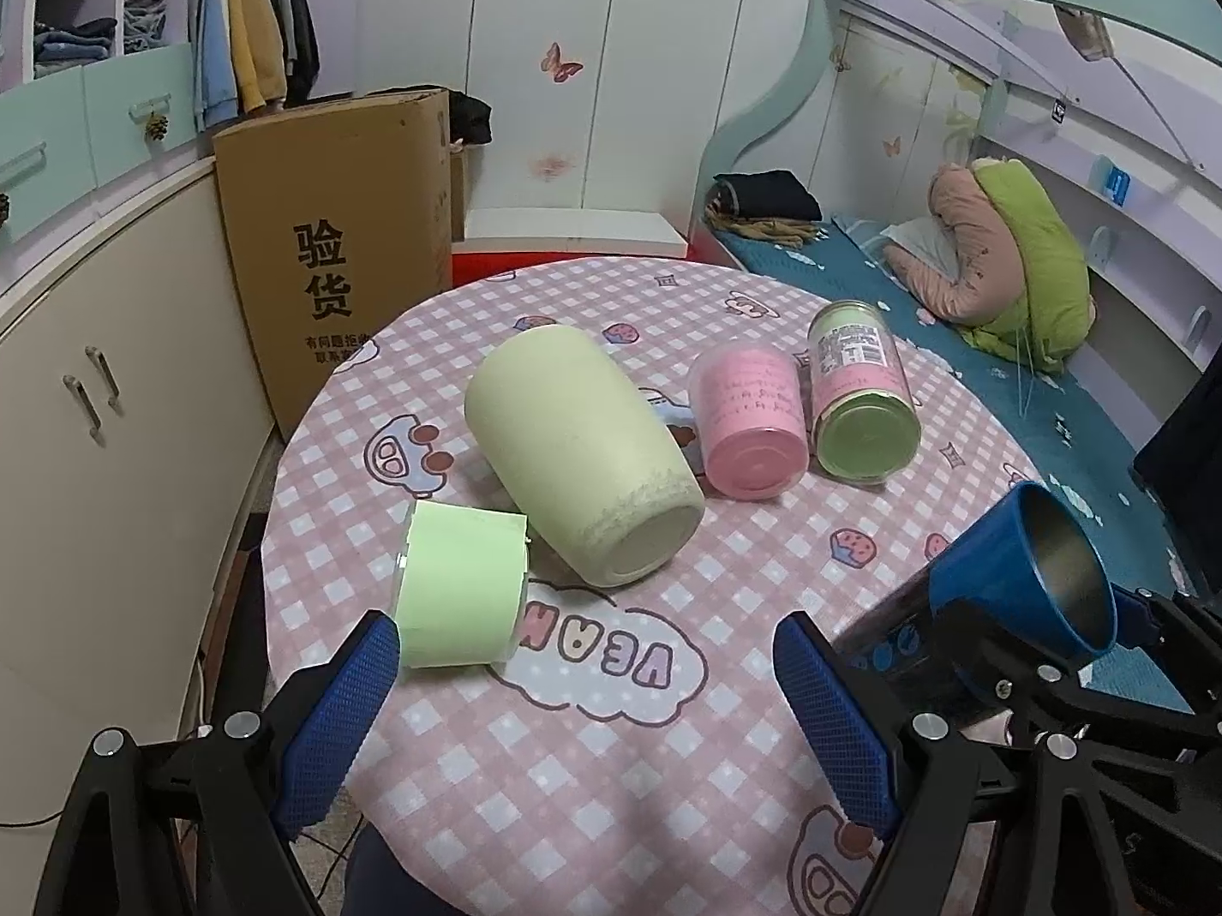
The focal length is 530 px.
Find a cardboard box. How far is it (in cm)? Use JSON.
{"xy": [346, 248], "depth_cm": 89.0}
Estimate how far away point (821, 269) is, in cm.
132.0
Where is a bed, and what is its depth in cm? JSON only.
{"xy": [1015, 403], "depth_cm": 98.0}
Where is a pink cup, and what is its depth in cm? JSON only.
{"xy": [749, 424], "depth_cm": 24.7}
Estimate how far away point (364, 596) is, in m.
0.217
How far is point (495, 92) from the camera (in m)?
1.261
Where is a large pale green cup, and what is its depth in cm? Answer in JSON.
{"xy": [582, 458], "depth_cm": 20.0}
